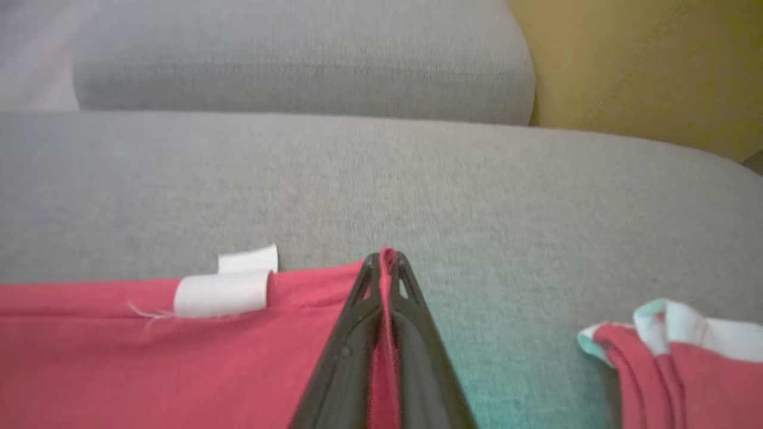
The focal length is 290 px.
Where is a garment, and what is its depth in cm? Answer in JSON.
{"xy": [684, 356], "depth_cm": 8.9}
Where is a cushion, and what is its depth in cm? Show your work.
Position in the image: (401, 58)
Endpoints: (78, 46), (531, 62)
Span in the image = sqrt((531 - 78)^2 + (62 - 46)^2) = 453 px
Actual span: about 50.1 cm
Depth = focal length * actual span / span in the image = 290 * 50.1 / 453 = 32.1 cm
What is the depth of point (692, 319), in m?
0.094
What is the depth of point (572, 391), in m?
0.115
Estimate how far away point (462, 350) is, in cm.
12.0
